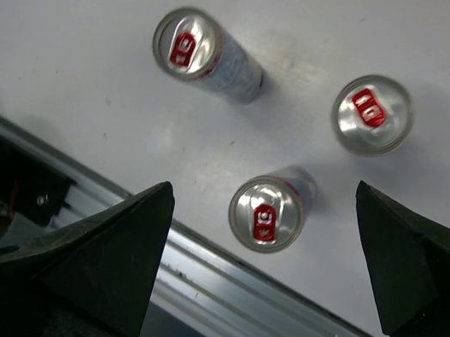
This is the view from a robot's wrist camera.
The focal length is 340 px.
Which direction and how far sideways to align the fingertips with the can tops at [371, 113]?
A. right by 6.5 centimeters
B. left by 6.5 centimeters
A.
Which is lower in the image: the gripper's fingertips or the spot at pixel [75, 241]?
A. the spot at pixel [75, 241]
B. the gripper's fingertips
A.
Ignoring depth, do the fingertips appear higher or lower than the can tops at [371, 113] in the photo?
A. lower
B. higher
A.
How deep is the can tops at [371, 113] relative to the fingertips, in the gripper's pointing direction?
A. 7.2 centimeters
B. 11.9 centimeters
A.
